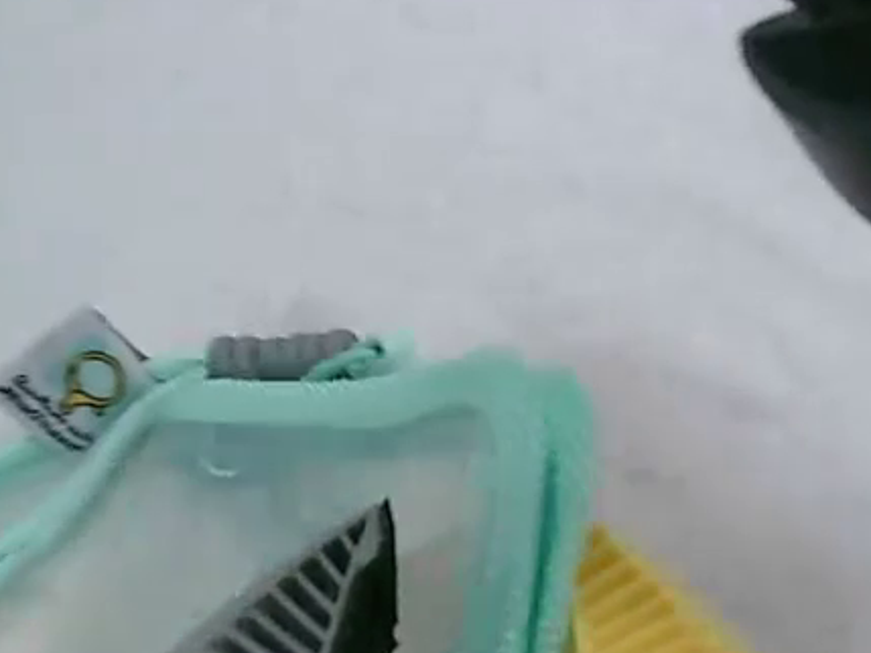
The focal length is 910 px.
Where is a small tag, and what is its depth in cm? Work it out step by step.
Location: (82, 372)
Opposite edges: (25, 426), (118, 335)
Span in pixels = √((118 − 25)² + (426 − 335)²) = 130 px
True span ≈ 3.1 cm
Depth = focal length × true span / span in pixels = 910 × 3.1 / 130 = 21.7 cm
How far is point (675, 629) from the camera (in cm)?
11.0
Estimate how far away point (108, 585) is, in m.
0.210
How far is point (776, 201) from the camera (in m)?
0.223
